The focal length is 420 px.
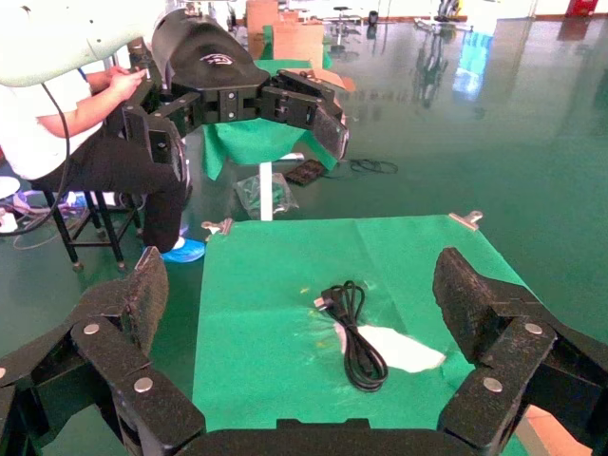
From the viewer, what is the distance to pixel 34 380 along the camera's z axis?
8.3cm

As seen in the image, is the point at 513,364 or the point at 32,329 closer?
the point at 513,364

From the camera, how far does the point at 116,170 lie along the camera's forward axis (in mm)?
717

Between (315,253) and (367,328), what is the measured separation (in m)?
0.21

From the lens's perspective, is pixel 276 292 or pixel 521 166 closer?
pixel 276 292

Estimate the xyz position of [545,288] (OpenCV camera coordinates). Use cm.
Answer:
(43.3, 10.9, 77.6)

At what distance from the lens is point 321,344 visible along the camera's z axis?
62.6 centimetres

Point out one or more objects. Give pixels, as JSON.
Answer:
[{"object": "power cord", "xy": [355, 333]}, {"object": "seated person", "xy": [85, 123]}]

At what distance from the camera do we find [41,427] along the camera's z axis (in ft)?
0.28

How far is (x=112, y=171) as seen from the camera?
71.6 cm

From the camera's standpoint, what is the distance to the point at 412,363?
60.1cm

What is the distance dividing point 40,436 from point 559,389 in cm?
11.7

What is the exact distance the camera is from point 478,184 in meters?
1.10

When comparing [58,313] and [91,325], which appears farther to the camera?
[58,313]

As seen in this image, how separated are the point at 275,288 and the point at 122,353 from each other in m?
0.64

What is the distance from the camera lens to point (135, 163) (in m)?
0.72

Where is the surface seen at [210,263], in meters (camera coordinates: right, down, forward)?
(-0.179, 0.068, 0.777)

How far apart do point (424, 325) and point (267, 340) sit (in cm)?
24.8
